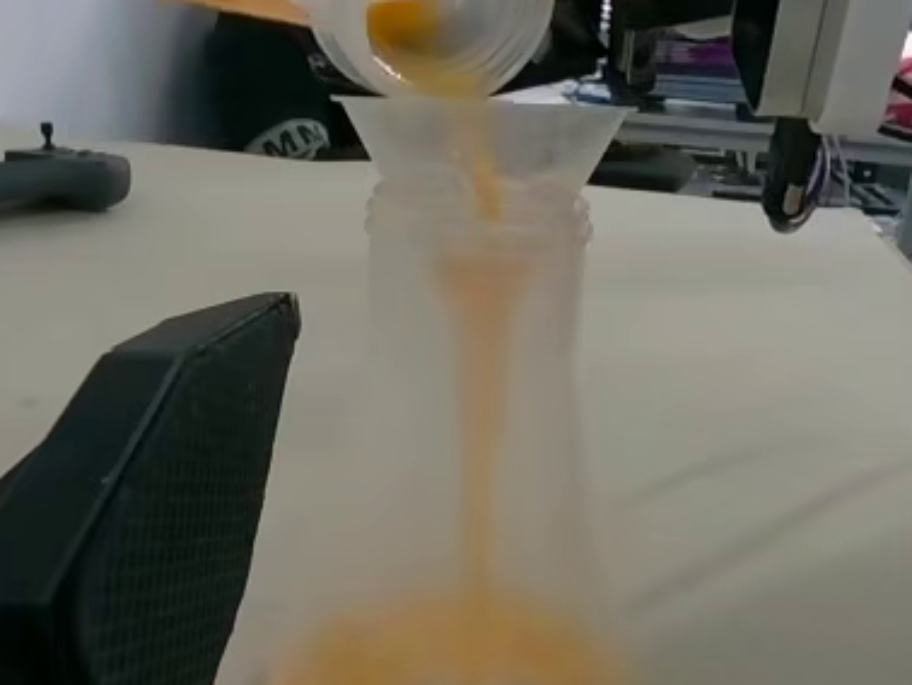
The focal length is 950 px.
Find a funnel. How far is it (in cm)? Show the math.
Position in the image: (548, 145)
Edges: (360, 136), (604, 151)
Span in pixels = sqrt((604 - 360)^2 + (151 - 136)^2) = 244 px
Physical span: about 4.6 cm
Depth = focal length * physical span / span in pixels = 950 * 4.6 / 244 = 17.9 cm
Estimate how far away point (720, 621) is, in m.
0.27
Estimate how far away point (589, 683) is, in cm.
23.7
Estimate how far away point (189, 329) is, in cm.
8.6
